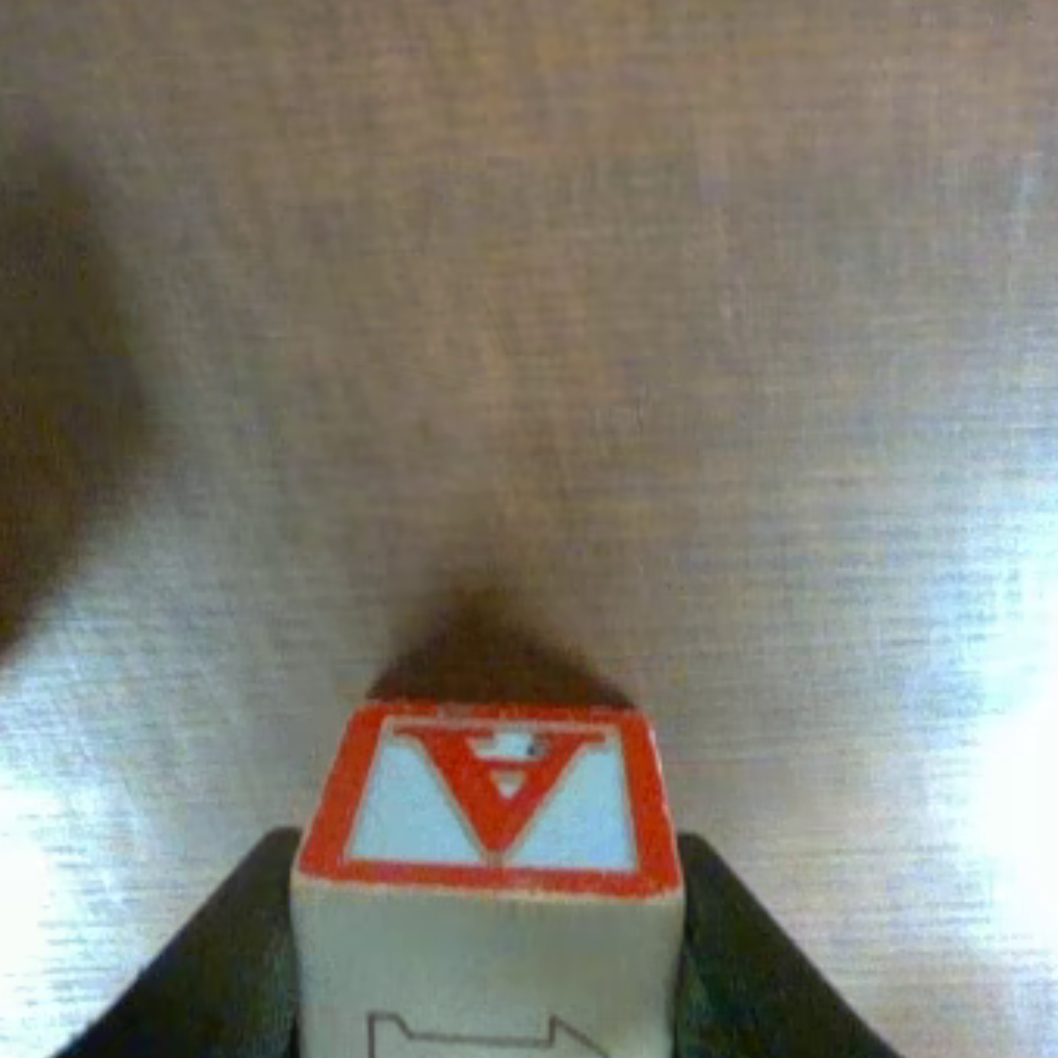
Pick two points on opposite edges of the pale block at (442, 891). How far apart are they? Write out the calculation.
True size ≈ 2.8 cm
Edge pixels: (291, 891), (681, 891)
Size in pixels = 681 − 291 = 390 px
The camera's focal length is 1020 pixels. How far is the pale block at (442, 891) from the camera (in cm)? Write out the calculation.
Distance = focal length × true size / size in pixels = 1020 × 2.8 / 390 = 7.3 cm
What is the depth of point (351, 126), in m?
0.086
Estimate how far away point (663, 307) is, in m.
0.089
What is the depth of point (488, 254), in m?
0.088
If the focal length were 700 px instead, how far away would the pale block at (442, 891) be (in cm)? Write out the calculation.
Distance = focal length × true size / size in pixels = 700 × 2.8 / 390 = 5.0 cm
